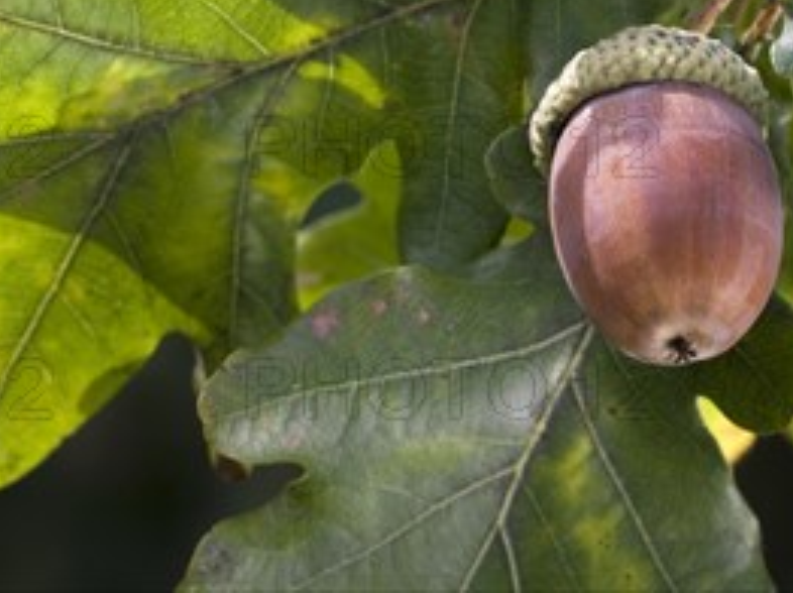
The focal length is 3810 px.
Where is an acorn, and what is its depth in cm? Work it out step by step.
Position in the image: (661, 192)
Edges: (634, 28), (688, 361)
Apparent size = √((688 - 634)² + (361 - 28)²) = 337 px
Actual size ≈ 2.8 cm
Depth = focal length · actual size / apparent size = 3810 · 2.8 / 337 = 31.7 cm
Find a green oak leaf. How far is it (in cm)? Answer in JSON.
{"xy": [122, 119], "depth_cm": 34.7}
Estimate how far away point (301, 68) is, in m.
0.348
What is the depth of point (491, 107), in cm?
34.5
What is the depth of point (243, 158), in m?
0.348
